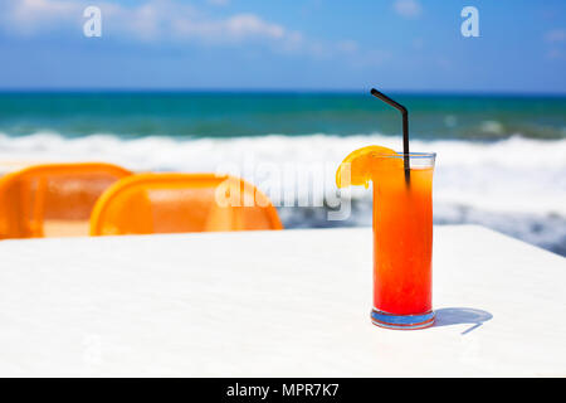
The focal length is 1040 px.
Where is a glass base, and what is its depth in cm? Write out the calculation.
Location: (401, 320)
Opposite edges: (371, 319), (433, 321)
Apparent span = sqrt((433 - 371)^2 + (321 - 319)^2) = 62 px
Real span ≈ 5.8 cm
Distance from the camera = focal length * real span / apparent span = 1040 * 5.8 / 62 = 97.3 cm
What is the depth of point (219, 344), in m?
0.94
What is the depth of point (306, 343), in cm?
94.2
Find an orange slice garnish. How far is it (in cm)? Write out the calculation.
Location: (364, 165)
Opposite edges: (336, 179), (394, 151)
Apparent span = sqrt((394 - 336)^2 + (179 - 151)^2) = 64 px
Real span ≈ 6.0 cm
Distance from the camera = focal length * real span / apparent span = 1040 * 6.0 / 64 = 97.5 cm
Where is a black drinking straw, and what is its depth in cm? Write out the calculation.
Location: (404, 130)
Opposite edges: (384, 93), (409, 183)
Apparent span = sqrt((409 - 384)^2 + (183 - 93)^2) = 93 px
Real span ≈ 8.6 cm
Distance from the camera = focal length * real span / apparent span = 1040 * 8.6 / 93 = 96.2 cm
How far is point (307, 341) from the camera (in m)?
0.94
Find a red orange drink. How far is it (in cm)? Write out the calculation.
Location: (399, 233)
Opposite edges: (388, 149), (409, 328)
Apparent span = sqrt((409 - 388)^2 + (328 - 149)^2) = 180 px
Real span ≈ 16.7 cm
Distance from the camera = focal length * real span / apparent span = 1040 * 16.7 / 180 = 96.5 cm
